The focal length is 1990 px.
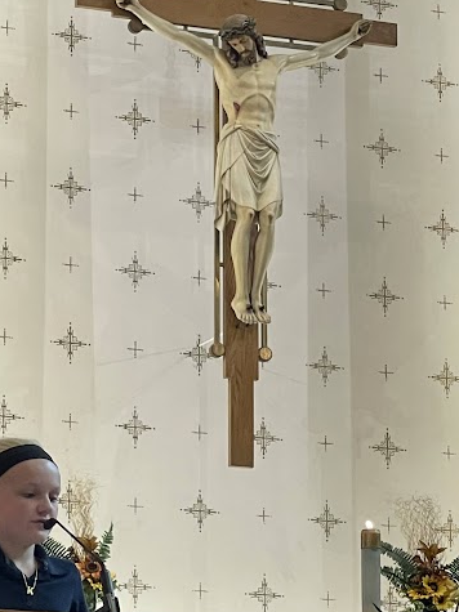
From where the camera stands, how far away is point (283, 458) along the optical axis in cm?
832

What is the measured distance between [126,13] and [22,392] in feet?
5.17

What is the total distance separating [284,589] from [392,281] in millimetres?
1460

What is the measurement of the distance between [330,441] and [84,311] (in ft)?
3.92

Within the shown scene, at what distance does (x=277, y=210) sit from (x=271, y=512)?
1251 millimetres

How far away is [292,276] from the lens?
8521mm

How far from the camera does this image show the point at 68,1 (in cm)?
845

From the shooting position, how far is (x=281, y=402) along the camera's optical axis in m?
8.36

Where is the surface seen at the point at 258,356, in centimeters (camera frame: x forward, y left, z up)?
(815, -12, -21)

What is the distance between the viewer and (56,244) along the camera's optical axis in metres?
8.17

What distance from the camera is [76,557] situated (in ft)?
22.3

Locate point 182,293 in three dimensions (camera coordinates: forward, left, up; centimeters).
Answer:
(833, 20, 5)

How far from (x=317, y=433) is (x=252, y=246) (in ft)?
2.92

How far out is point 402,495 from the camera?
332 inches

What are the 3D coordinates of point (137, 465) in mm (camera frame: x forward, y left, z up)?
(8086, 375, -651)

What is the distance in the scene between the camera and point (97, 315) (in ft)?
26.8

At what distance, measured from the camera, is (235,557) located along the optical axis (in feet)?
26.7

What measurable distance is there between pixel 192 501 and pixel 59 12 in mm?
2144
